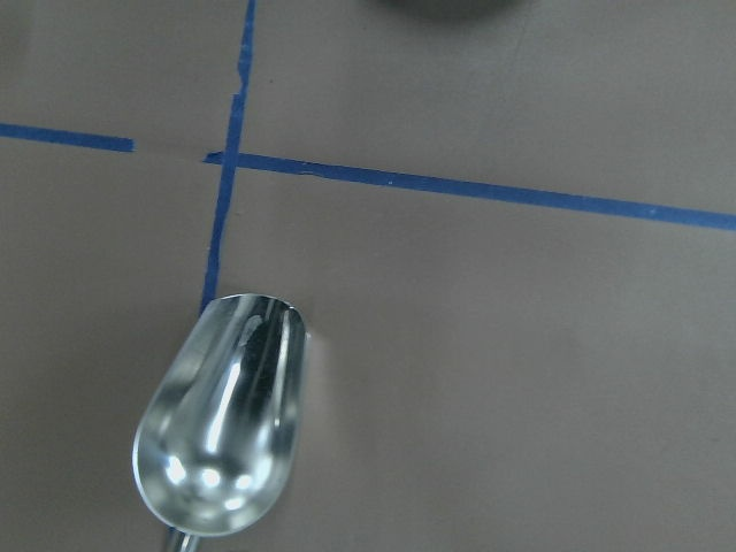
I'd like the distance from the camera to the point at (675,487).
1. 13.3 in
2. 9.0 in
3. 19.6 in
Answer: 1.
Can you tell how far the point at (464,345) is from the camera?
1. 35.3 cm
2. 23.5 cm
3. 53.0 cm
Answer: 1.
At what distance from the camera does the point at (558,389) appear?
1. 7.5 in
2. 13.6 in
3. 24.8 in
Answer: 2.
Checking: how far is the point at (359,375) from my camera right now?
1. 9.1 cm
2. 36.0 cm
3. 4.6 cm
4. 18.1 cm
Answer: 2.
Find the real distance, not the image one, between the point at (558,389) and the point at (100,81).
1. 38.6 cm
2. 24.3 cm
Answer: 1.
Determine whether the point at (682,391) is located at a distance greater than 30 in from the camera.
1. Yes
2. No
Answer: 2.
